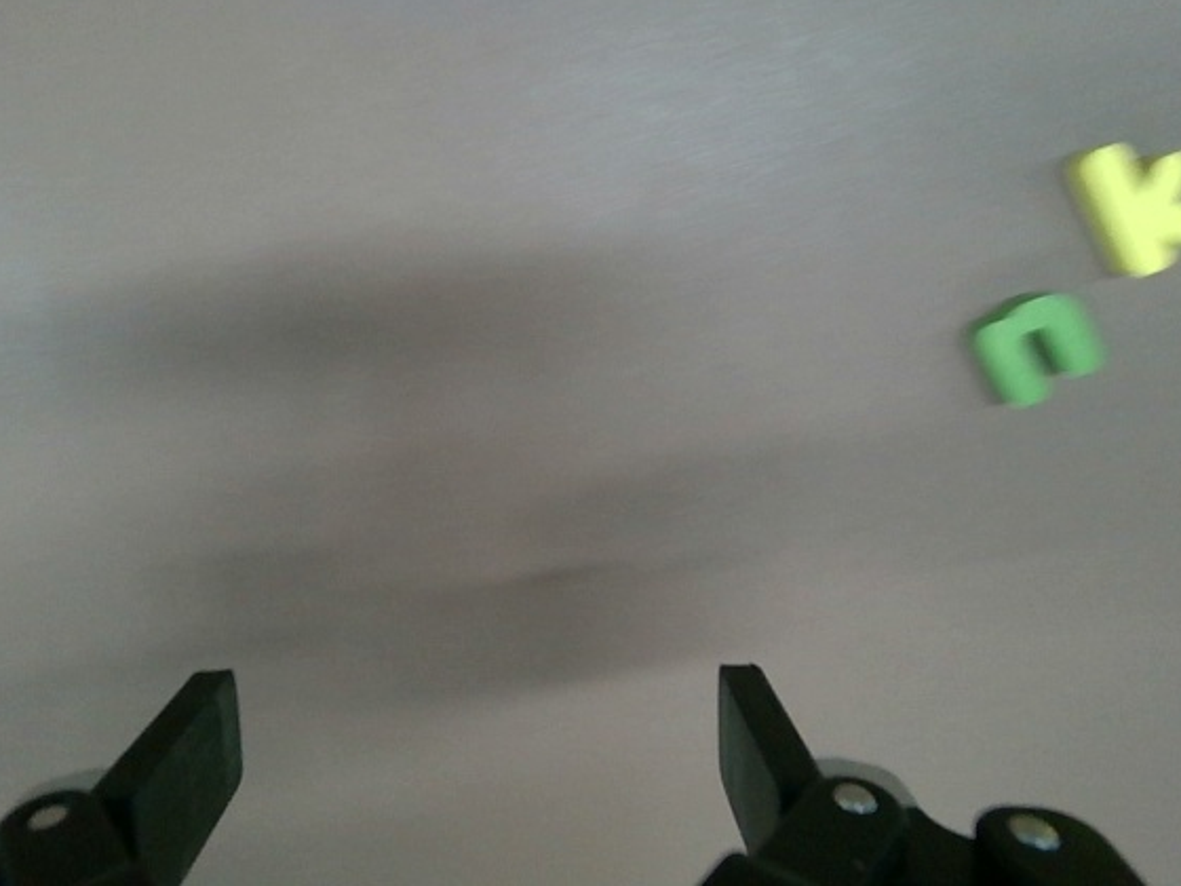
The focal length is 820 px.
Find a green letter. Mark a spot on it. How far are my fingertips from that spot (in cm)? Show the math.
Where the fingertips would meet: at (480, 680), depth ≈ 16.4 cm
Green letter: at (1036, 344), depth ≈ 20.3 cm
Ahead = object depth − fingertip depth = 20.3 − 16.4 = 3.9 cm
Right of the fingertips ≈ 13.7 cm
Down from the fingertips ≈ -6.9 cm
Total distance = √(ahead² + right² + down²) = √(3.9² + 13.7² + (-6.9)²) = 15.8 cm
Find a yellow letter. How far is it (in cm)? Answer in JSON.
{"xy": [1139, 205], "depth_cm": 19.6}
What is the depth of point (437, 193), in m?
0.20
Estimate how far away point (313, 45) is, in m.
0.19
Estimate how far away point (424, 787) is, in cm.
22.9
